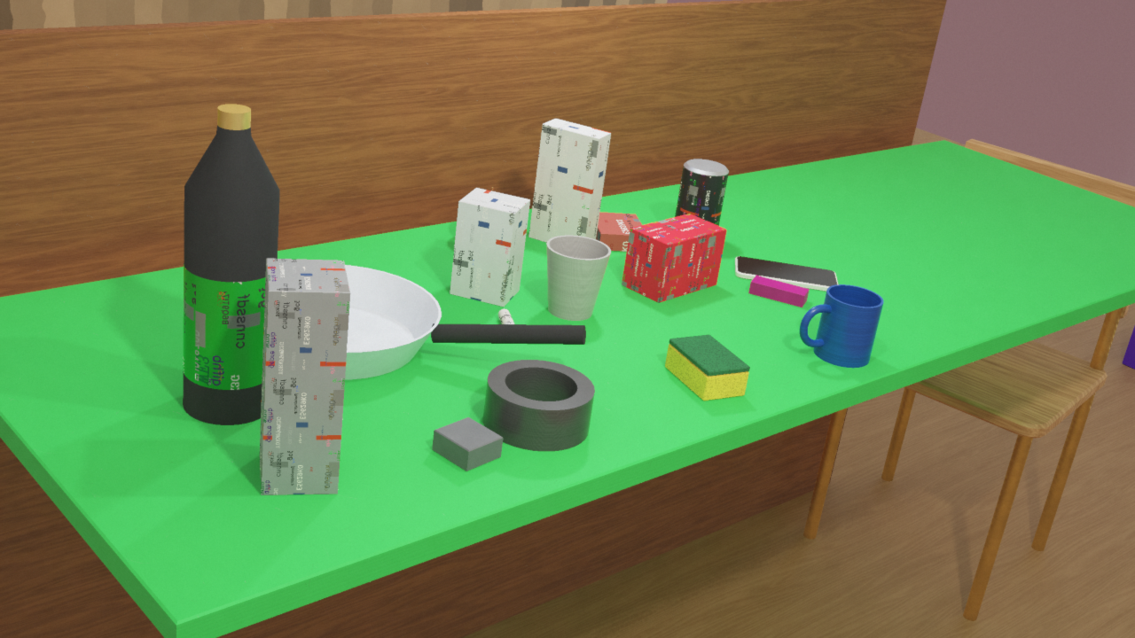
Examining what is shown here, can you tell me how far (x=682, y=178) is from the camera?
74.65 inches

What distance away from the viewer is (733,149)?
2.387 metres

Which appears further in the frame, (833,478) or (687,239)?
(833,478)

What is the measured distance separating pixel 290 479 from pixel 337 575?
0.396 ft

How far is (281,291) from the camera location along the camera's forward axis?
1113mm

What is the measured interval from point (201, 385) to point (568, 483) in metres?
0.372

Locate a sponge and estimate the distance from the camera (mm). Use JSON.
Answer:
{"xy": [707, 367], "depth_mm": 1472}

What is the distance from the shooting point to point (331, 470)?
1198 millimetres

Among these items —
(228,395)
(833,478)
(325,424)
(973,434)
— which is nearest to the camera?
(325,424)

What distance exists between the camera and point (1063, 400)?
2.605m

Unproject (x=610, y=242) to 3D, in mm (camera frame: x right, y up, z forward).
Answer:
(61, 109, 1867)

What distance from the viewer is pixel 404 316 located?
1.556 metres

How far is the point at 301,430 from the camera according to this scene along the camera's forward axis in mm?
1174

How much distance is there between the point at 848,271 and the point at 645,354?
0.483m

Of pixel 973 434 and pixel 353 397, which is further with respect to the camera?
pixel 973 434

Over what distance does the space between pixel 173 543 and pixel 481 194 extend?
2.208 feet

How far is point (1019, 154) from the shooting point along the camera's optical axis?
2777 mm

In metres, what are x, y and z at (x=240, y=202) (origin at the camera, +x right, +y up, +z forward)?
(-0.301, 0.107, 1.207)

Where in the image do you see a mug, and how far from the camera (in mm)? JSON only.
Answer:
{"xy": [844, 325], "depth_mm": 1590}
